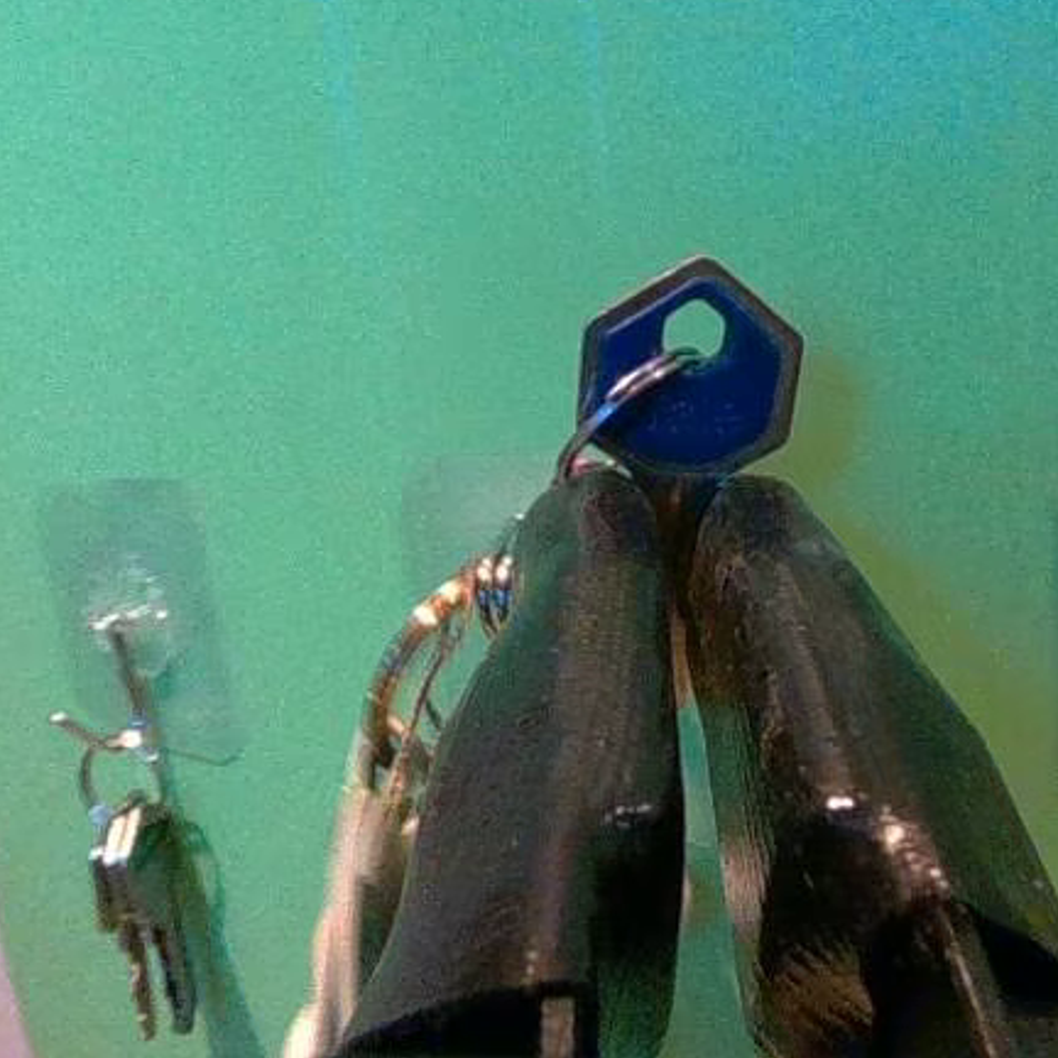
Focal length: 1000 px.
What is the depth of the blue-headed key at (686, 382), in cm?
9.9
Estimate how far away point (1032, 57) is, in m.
0.095
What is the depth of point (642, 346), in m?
0.097
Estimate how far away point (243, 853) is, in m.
0.188
